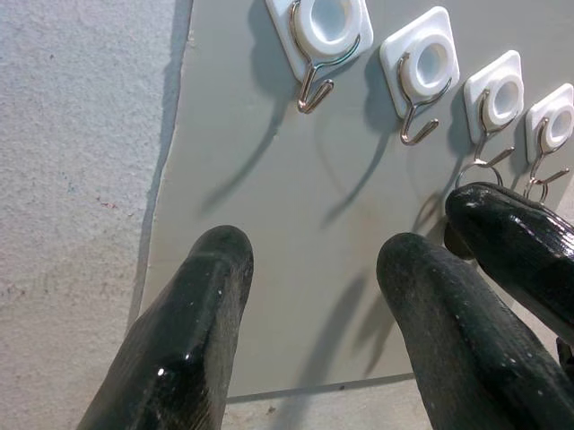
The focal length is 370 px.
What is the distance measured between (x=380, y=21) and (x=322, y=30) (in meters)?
0.032

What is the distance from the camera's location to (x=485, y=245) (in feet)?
0.387

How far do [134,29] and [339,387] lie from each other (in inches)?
8.97

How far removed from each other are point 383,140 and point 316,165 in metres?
0.039

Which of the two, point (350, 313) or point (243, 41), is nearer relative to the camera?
point (243, 41)

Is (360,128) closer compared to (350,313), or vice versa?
(360,128)

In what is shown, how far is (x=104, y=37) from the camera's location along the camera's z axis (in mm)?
124

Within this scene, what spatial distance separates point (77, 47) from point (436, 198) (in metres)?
0.186

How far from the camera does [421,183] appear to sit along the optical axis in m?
0.203

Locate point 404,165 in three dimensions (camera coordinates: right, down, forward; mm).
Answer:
(60, -27, 193)

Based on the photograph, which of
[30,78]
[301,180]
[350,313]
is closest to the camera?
[30,78]

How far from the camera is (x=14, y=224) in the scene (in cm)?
13.2

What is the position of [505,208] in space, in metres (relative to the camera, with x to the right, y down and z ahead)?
(0.078, -0.003, 0.132)

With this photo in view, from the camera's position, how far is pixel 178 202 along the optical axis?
0.153 meters

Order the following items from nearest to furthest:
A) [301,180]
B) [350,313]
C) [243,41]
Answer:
[243,41] → [301,180] → [350,313]

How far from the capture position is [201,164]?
150mm

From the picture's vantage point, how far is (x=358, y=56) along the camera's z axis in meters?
0.163

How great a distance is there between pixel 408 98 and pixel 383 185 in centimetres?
4.5

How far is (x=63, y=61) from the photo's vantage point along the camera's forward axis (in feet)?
0.399

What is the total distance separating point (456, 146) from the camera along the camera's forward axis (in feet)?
0.671

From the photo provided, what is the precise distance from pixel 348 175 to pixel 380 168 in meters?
0.019

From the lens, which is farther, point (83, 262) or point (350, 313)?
point (350, 313)

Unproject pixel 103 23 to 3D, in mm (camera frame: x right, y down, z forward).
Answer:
(-63, -65, 123)
